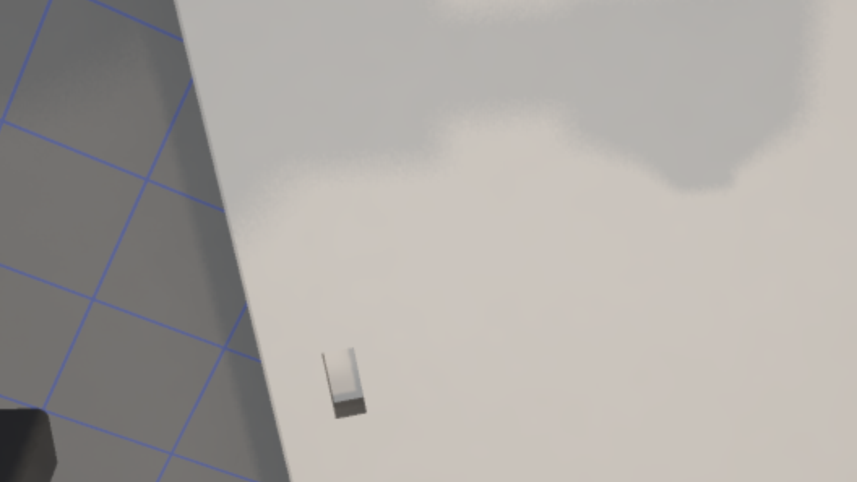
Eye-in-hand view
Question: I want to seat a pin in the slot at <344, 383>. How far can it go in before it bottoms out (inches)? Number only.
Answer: 0.2

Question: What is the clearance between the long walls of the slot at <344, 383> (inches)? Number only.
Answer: 0.2

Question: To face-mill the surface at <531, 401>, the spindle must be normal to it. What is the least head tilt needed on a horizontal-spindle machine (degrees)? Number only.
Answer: 90

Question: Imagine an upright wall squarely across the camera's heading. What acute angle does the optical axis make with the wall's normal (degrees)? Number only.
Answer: 64

